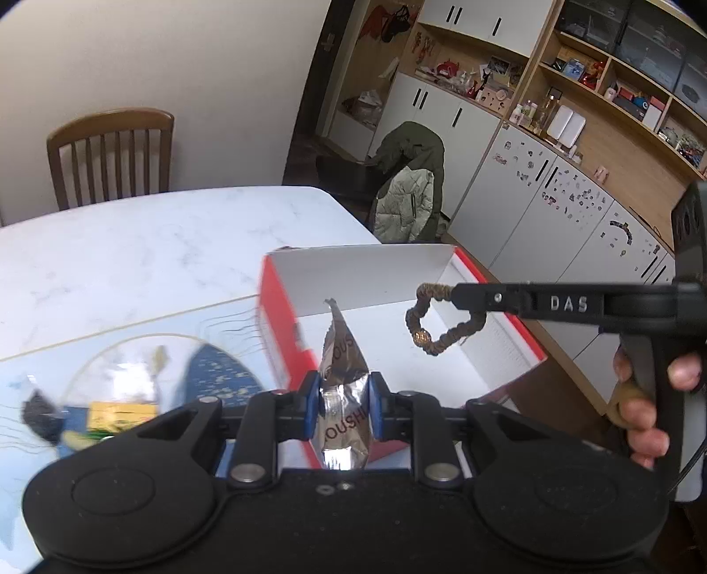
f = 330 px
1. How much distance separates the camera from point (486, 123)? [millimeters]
approximately 1706 mm
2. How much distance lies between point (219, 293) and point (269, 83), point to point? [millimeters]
approximately 1060 mm
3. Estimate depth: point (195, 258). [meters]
approximately 0.440 m
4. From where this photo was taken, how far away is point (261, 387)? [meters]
approximately 0.338 m
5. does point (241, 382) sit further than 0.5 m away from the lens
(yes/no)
no
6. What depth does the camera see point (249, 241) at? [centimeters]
approximately 49.9 cm
